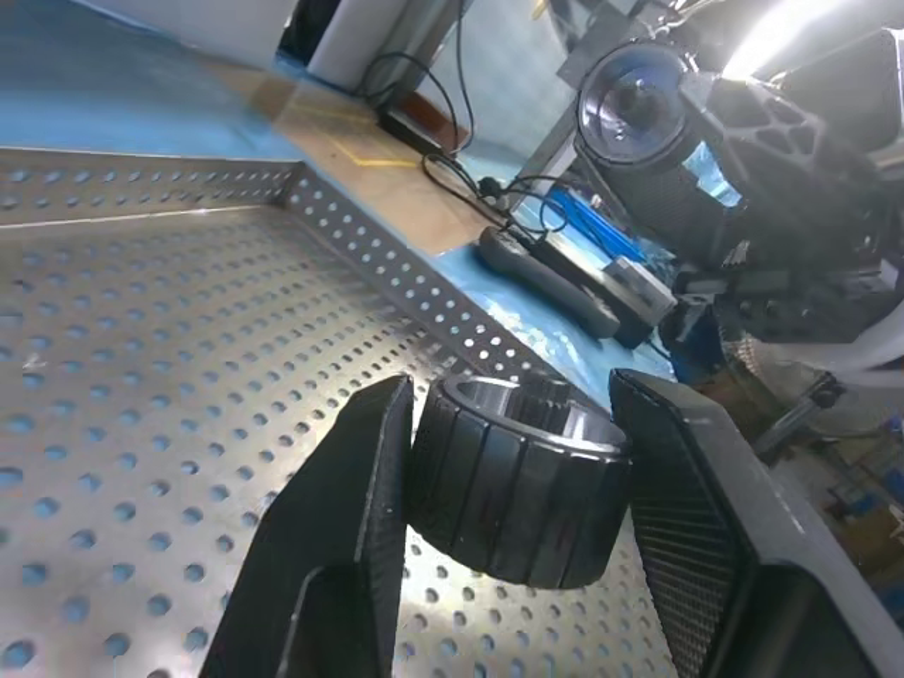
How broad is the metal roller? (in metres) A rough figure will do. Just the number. 0.03
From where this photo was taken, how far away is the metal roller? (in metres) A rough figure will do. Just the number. 0.08
